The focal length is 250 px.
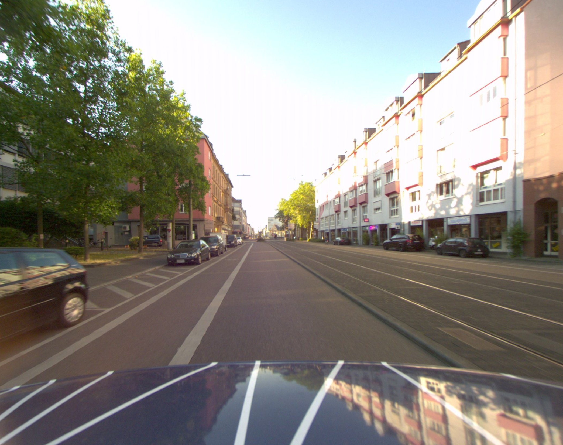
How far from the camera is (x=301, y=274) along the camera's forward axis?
9.30 meters

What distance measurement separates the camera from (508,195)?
18293 mm

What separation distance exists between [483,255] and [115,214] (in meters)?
23.8

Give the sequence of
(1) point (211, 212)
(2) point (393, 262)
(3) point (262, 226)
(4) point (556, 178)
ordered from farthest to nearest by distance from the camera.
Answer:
(3) point (262, 226), (1) point (211, 212), (4) point (556, 178), (2) point (393, 262)

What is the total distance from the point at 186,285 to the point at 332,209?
5183 centimetres

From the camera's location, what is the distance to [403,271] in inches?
374

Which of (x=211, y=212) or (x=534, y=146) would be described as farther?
(x=211, y=212)

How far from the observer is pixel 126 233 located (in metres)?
33.8

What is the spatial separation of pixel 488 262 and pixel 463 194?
33.7ft

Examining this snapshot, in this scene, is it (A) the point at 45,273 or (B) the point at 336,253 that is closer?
(A) the point at 45,273

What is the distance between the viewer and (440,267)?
1093cm

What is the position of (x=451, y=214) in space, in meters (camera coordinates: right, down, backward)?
(14.76, -0.59, -23.41)

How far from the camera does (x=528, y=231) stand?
55.8ft

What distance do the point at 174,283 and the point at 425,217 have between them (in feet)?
84.5

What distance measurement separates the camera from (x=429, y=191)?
2599cm

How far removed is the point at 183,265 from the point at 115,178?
5.83 metres

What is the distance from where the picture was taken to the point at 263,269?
1089 cm

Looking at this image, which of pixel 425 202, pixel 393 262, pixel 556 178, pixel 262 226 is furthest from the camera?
pixel 262 226

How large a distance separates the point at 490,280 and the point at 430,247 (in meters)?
18.9

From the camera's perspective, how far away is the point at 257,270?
10556 mm

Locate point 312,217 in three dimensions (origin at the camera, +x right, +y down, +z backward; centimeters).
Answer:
(916, -143, -7854)

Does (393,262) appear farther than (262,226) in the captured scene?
No

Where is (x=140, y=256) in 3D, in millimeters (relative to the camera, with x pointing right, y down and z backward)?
(-10460, 2500, -17031)
